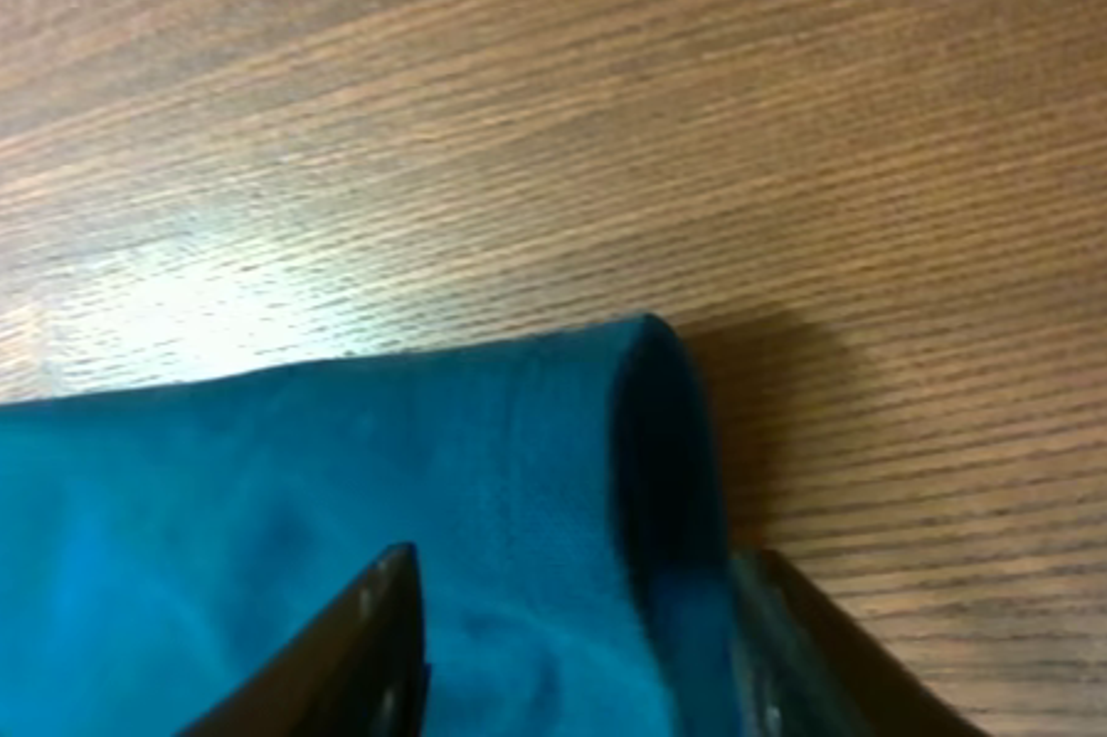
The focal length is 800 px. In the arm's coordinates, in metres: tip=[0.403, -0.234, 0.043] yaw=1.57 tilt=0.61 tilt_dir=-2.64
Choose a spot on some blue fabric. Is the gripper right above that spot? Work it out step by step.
Blue fabric: at (87, 548)
Where the gripper would land: (647, 543)
Error right in the image ≈ -0.138 m
Error up in the image ≈ -0.017 m
Image right, in the arm's axes = (cos(yaw), sin(yaw)) = (cos(1.57), sin(1.57)) = (0.001, 1.000)
Image up, in the arm's axes = (-sin(yaw), cos(yaw)) = (-1.000, 0.001)
Move = error right × image right + error up × image up = -0.138 × (0.001, 1.000) + (-0.017) × (-1.000, 0.001) = (0.017, -0.138) m
Target = tip + move = (0.403, -0.234) + (0.017, -0.138) = (0.420, -0.372) m
Length of the move = √(0.017² + (-0.138)²) = 0.139 m
Lined up (within 0.02 m)? 0.139 ≥ 0.02, so no
